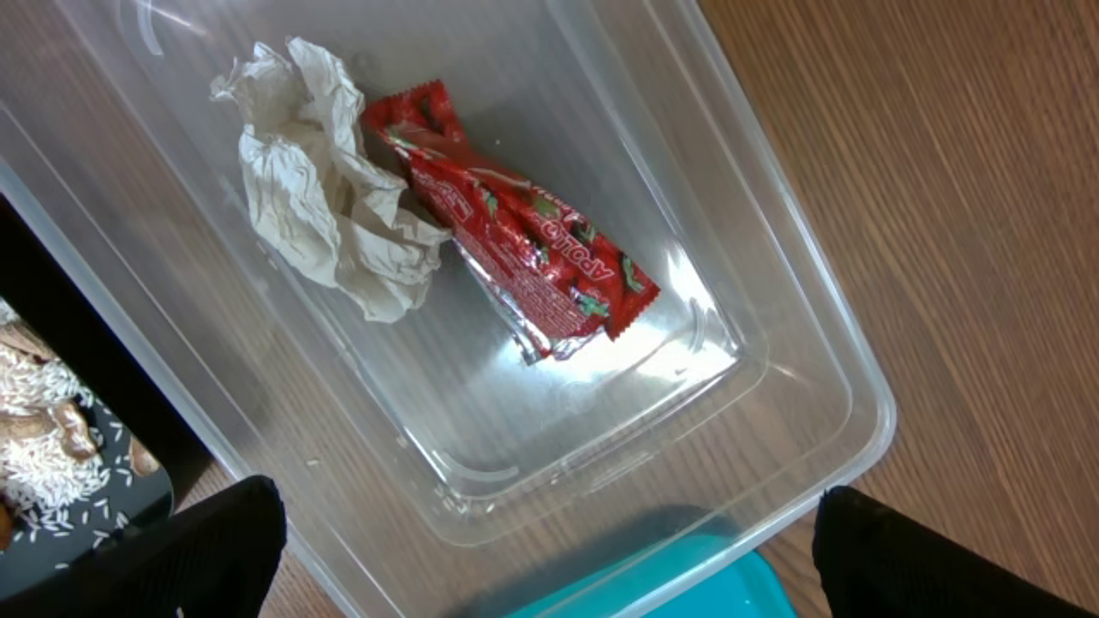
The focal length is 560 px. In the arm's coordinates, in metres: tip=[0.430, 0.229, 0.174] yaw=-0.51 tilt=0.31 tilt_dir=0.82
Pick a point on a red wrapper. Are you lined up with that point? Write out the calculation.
Red wrapper: at (570, 290)
Spot straight below the gripper: (523, 333)
Error right in the image ≈ 0.019 m
Error up in the image ≈ 0.021 m
Image right, in the arm's axes = (cos(yaw), sin(yaw)) = (cos(-0.51), sin(-0.51)) = (0.873, -0.488)
Image up, in the arm's axes = (-sin(yaw), cos(yaw)) = (0.488, 0.873)
Move = error right · image right + error up · image up = 0.019 · (0.873, -0.488) + 0.021 · (0.488, 0.873) = (0.027, 0.009) m
Target = tip + move = (0.430, 0.229) + (0.027, 0.009) = (0.457, 0.238) m
Distance to move = √(0.027² + 0.009²) = 0.028 m
Lined up (within 0.02 m)? 0.028 ≥ 0.02, so no
